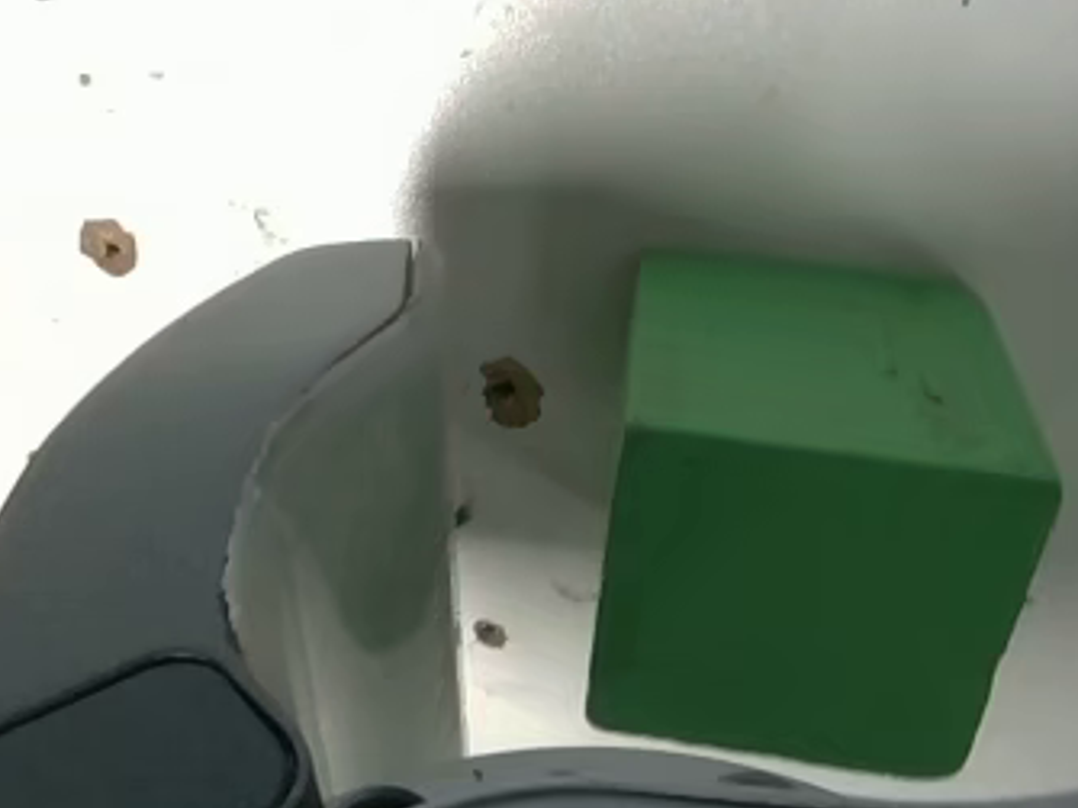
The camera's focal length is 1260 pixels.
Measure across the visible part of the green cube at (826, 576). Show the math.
Real size ≈ 5.5 cm
Opposite edges: (805, 762), (862, 269)
Apparent size = √((862 - 805)² + (762 - 269)²) = 496 px
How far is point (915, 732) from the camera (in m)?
0.126
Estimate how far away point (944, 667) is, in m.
0.121
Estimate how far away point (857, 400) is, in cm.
12.1
